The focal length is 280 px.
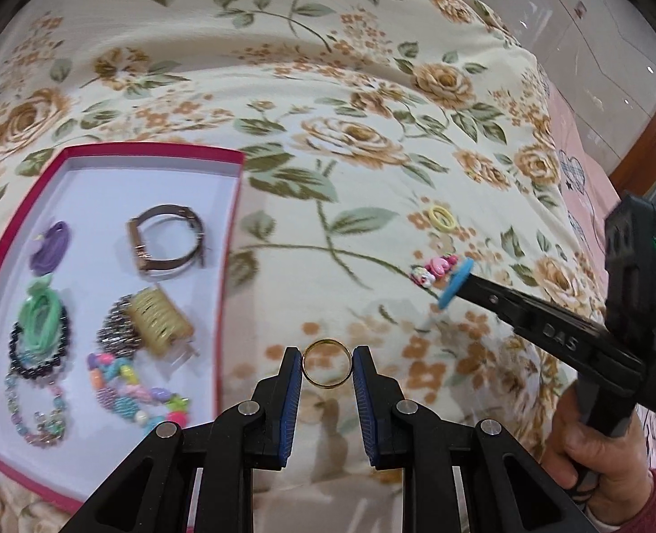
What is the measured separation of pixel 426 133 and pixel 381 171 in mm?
216

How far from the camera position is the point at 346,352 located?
180 mm

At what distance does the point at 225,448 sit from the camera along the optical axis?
0.06 m

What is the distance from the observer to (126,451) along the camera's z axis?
0.325ft

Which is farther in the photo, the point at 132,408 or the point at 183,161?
the point at 183,161

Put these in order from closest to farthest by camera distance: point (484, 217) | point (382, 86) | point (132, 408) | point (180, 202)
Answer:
point (132, 408)
point (180, 202)
point (484, 217)
point (382, 86)

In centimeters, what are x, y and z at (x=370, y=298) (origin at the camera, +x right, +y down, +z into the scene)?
(3.3, 2.5, 21.3)

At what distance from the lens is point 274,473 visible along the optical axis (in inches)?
4.86

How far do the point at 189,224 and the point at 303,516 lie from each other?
0.715 ft

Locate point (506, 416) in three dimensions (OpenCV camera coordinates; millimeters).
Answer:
(144, 117, 164)

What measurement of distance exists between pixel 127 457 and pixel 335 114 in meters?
0.43

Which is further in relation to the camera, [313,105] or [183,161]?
[313,105]

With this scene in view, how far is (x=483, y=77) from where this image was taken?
520mm

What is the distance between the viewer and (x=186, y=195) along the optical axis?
0.718ft

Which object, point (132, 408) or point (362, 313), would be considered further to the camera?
point (362, 313)

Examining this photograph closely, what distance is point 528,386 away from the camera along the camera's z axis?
18.7cm

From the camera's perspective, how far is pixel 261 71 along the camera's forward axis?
38.8cm

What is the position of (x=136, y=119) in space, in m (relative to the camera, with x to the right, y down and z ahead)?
(-0.258, -0.205, 0.270)

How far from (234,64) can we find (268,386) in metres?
0.52

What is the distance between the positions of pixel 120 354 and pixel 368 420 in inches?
5.71

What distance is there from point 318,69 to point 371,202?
35.3 cm

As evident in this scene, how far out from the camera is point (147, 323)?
0.410ft

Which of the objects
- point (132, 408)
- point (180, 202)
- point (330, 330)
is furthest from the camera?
point (180, 202)
